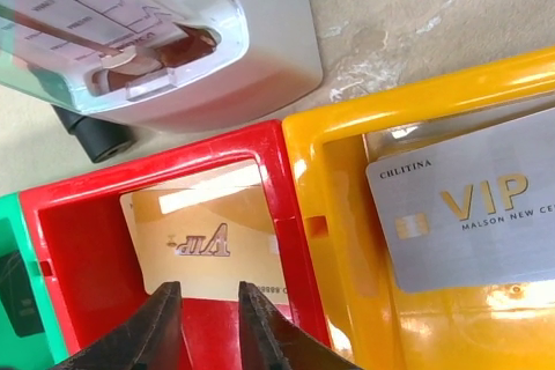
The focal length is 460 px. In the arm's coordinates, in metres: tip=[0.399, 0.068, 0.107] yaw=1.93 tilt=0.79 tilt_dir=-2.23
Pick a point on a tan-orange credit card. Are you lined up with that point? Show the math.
Tan-orange credit card: pixel (200, 228)
Going straight down, the gripper lands at: (270, 252)
Error right in the picture ≈ -0.033 m
Error up in the picture ≈ 0.008 m
Picture right, in the arm's axes = (cos(yaw), sin(yaw)) = (cos(1.93), sin(1.93)) = (-0.352, 0.936)
Picture up, in the arm's axes = (-sin(yaw), cos(yaw)) = (-0.936, -0.352)
Move = error right × picture right + error up × picture up = -0.033 × (-0.352, 0.936) + 0.008 × (-0.936, -0.352) = (0.004, -0.034) m
Goal = tip + move = (0.399, 0.068) + (0.004, -0.034) = (0.403, 0.034) m
Distance to move = √(0.004² + (-0.034)²) = 0.034 m
Lined up (within 0.02 m)? 0.034 ≥ 0.02, so no
